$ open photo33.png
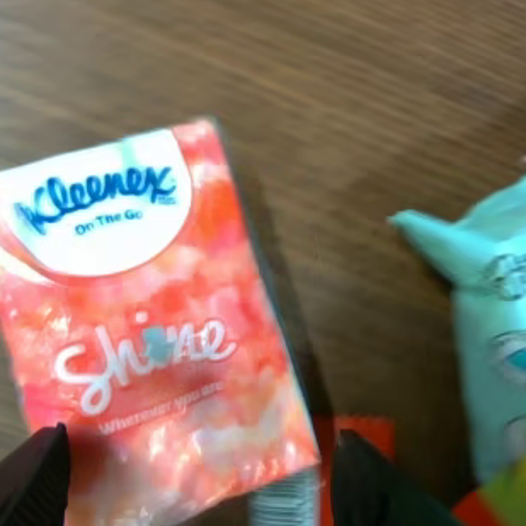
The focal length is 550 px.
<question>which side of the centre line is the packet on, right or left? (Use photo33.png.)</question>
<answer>left</answer>
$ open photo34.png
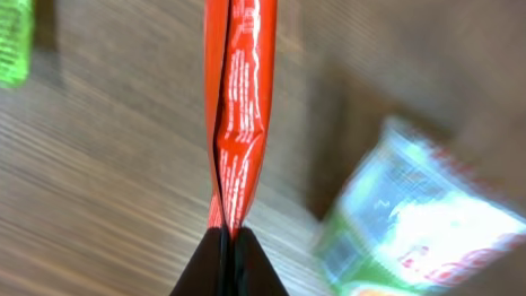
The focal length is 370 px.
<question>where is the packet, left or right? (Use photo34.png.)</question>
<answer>right</answer>
